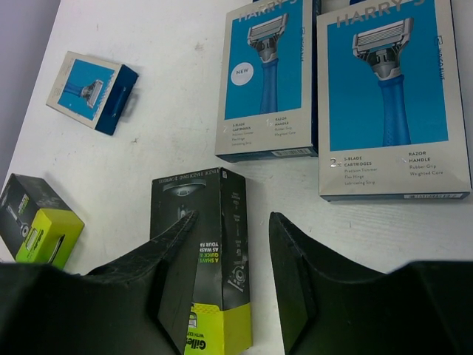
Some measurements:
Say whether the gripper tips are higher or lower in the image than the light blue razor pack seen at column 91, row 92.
Lower.
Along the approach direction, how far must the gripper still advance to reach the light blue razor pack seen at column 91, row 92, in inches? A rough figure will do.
Around 13 in.
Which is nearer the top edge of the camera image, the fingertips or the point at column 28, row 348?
The fingertips.
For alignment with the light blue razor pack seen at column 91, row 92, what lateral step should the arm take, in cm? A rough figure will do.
Left: 24 cm.
